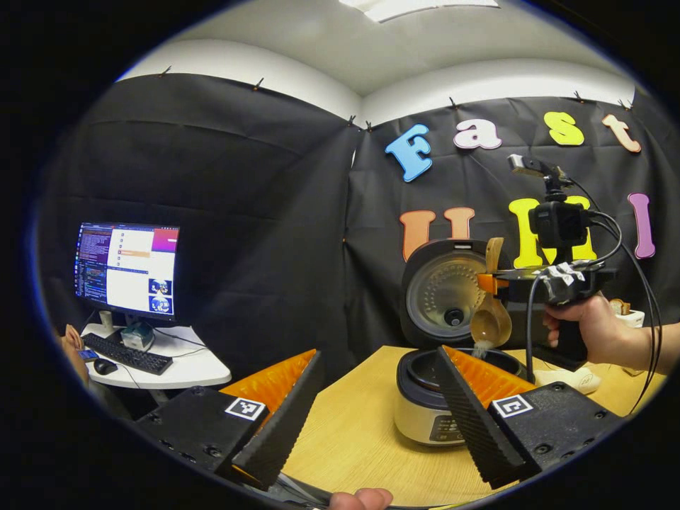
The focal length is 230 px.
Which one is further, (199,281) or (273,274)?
(273,274)

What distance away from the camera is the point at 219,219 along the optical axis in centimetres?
73.9

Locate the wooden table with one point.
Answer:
(355, 439)

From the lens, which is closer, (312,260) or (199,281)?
(199,281)

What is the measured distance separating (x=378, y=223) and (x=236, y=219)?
2.010 feet

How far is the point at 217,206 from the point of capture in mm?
727

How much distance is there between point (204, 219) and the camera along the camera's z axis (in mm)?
699

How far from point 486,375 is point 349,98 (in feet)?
8.361

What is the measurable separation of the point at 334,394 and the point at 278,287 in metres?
0.531

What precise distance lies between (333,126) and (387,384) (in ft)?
4.484

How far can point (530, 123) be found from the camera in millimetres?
540

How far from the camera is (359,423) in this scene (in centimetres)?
32.1

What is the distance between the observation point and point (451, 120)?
83.4 cm

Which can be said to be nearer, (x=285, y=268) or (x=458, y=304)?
(x=458, y=304)

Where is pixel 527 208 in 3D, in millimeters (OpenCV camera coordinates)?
(651, -196, 575)

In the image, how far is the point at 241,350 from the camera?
2.468 feet

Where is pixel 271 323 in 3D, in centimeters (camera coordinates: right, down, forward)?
(-28.4, 30.4, 83.8)

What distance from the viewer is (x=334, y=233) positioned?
3.482 ft
